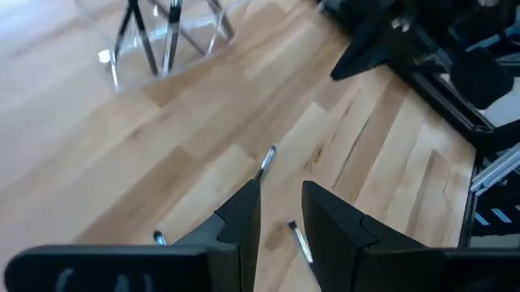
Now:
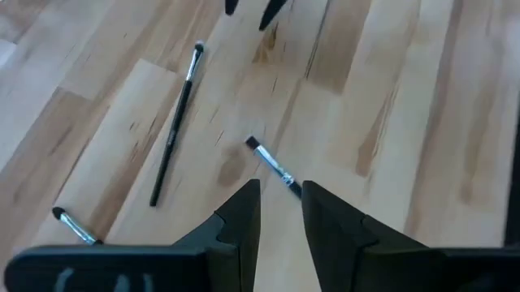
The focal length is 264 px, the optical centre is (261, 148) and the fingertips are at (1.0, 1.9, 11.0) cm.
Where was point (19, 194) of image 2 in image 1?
[132, 213]
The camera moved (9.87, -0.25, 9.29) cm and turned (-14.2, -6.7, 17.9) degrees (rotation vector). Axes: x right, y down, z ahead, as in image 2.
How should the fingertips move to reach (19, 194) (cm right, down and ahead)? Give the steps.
In image 1: (132, 213)
Lens distortion: small
Corrected for the turn = (132, 213) rotated by (14.2, 6.7, -17.9) degrees = (187, 174)
Shift in x = 187 - 19 = 168 px
Pixels from centre = 187 - 261 = -74 px
Depth = (focal length × move right - pixels from centre × move ahead) / shift = (264 × 9.87 - (-74) × 9.29) / 168 = (2605.68 - (-687.46)) / 168 = 3293.14 / 168 = 19.6 cm
Right of the camera ≈ -18.3 cm
Down from the camera ≈ 3.5 cm
Offset = (right, down, depth) - fingertips = (-18.3, 3.5, 19.6) - (1.0, 1.9, 11.0) = (-19.3, 1.6, 8.6) cm
Between the fingers? no
